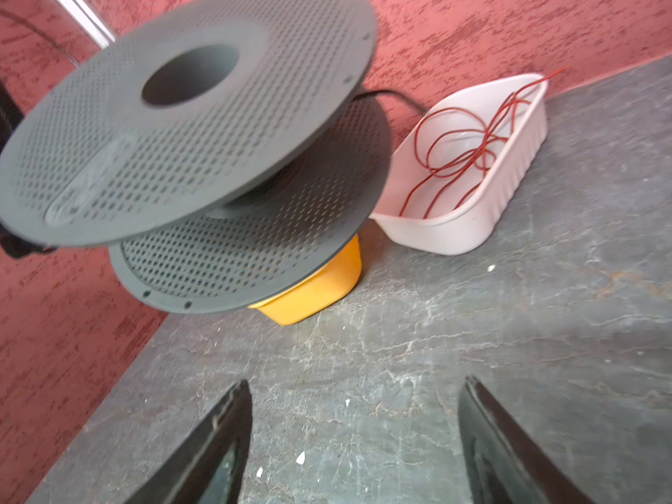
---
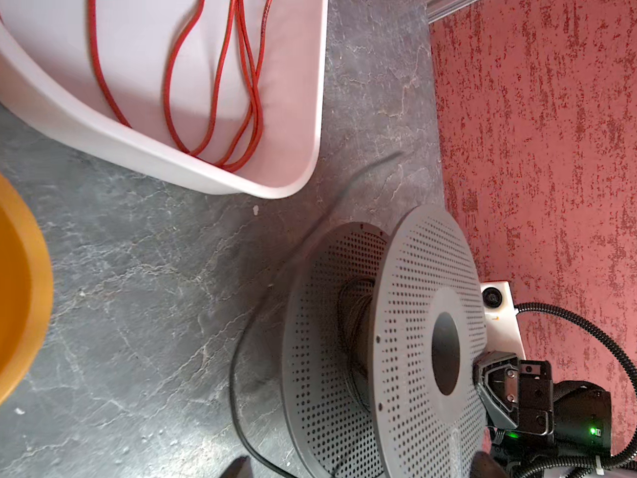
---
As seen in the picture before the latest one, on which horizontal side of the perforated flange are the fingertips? right
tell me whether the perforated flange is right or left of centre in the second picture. right
